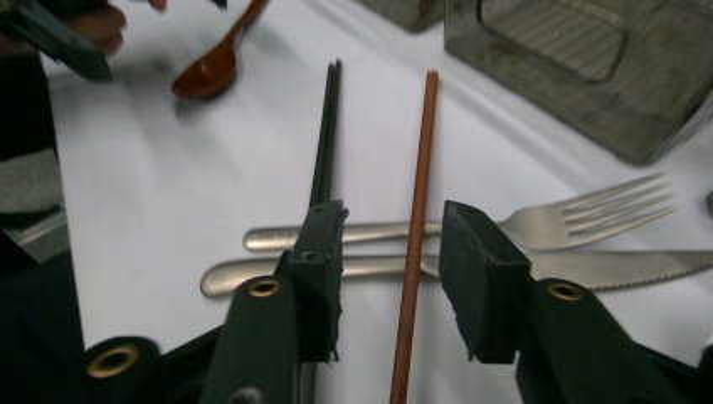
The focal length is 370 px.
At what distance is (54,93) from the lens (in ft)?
1.023

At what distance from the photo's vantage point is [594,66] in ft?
0.548

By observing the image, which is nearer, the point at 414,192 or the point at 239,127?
the point at 414,192

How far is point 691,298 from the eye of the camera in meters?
0.141

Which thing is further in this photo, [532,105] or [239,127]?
[239,127]

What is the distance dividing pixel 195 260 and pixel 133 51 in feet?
0.819

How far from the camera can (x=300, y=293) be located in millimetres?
73

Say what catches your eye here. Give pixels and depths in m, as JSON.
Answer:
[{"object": "brown chopstick", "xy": [419, 202], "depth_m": 0.178}]

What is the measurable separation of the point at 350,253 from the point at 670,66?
0.151 m

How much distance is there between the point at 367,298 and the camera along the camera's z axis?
0.163 m

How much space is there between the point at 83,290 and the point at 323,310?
0.598 ft

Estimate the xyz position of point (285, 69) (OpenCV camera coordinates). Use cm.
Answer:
(-5.3, -10.1, 27.6)

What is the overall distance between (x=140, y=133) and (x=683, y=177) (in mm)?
323

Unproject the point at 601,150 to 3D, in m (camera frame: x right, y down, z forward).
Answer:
(0.126, -0.027, 0.186)

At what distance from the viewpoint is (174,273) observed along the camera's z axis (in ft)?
0.616

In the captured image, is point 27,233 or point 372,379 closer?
point 372,379

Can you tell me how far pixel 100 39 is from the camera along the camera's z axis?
0.255 metres

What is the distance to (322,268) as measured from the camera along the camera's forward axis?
7.2cm
